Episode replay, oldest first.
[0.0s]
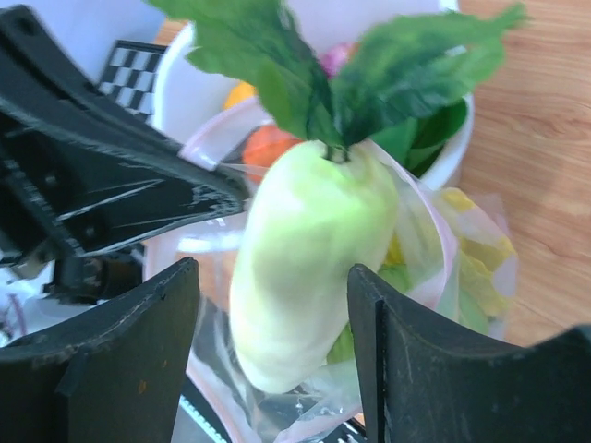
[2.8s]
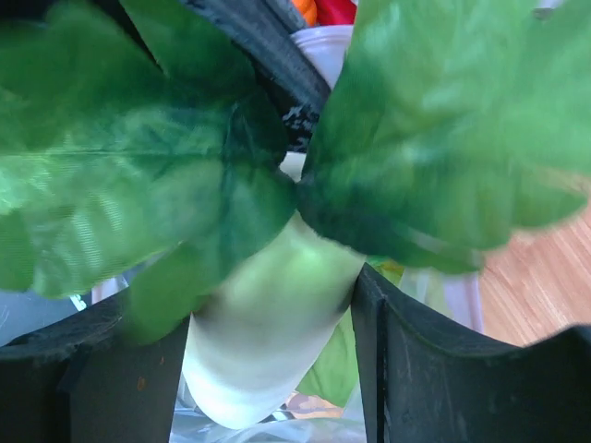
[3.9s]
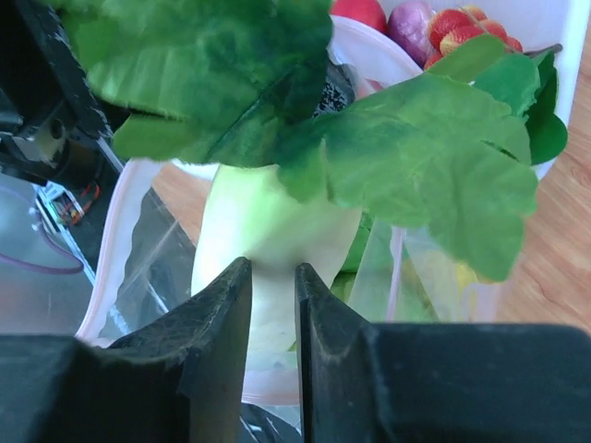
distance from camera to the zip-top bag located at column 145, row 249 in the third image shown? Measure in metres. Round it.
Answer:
0.51 m
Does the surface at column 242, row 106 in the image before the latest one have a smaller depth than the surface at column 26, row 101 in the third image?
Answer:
Yep
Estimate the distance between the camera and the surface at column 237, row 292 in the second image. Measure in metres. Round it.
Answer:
0.11 m
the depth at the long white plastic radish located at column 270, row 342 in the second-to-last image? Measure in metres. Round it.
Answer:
0.13 m
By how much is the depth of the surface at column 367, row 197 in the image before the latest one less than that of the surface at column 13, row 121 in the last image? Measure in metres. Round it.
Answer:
0.02 m
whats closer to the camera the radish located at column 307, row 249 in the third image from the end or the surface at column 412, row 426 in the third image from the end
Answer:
The surface at column 412, row 426 in the third image from the end
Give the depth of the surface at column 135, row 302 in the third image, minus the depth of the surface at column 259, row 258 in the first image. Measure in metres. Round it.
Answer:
0.34 m
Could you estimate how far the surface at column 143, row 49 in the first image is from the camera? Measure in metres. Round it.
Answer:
0.70 m
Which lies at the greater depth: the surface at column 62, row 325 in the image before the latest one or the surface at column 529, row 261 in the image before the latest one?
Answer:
The surface at column 529, row 261 in the image before the latest one
